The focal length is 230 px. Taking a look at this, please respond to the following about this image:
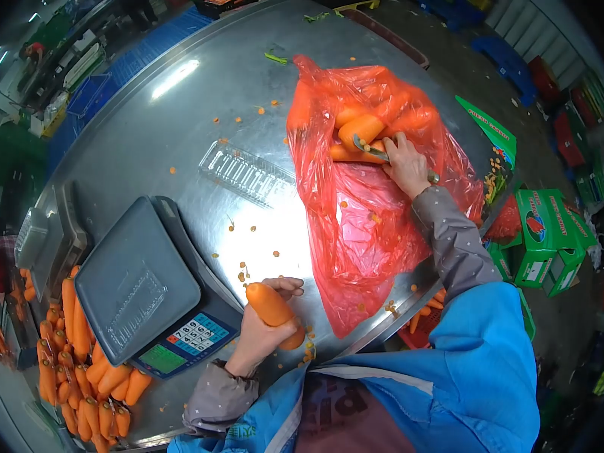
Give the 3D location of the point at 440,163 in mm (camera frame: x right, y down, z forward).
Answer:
(298, -136, 418)

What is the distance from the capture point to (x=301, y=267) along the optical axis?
0.477 meters

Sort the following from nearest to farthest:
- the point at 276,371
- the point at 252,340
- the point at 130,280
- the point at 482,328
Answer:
1. the point at 482,328
2. the point at 252,340
3. the point at 130,280
4. the point at 276,371

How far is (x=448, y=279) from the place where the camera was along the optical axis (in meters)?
0.311

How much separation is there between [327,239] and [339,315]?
163 mm

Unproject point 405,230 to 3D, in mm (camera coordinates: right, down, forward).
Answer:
(219, 8, 456)

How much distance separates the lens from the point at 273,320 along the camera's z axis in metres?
0.261

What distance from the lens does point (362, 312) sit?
0.450 m

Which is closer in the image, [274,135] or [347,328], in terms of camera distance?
[347,328]

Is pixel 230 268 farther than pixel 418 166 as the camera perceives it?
Yes

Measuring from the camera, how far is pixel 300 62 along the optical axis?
18.02 inches

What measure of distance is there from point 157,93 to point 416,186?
78.2cm

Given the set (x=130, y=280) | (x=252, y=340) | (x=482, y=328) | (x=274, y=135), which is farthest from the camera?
(x=274, y=135)

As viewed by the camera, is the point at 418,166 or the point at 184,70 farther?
the point at 184,70

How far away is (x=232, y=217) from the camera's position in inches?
19.58

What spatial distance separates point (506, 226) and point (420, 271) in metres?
0.630

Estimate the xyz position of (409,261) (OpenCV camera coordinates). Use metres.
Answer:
(0.224, 0.072, 0.444)

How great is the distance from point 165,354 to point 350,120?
0.635 m

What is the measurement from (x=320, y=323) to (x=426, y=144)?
451 millimetres

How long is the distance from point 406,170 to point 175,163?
536 millimetres

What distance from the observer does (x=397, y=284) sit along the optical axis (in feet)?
1.501

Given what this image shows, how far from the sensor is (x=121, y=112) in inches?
21.48

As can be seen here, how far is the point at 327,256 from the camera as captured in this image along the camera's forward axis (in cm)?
44.2
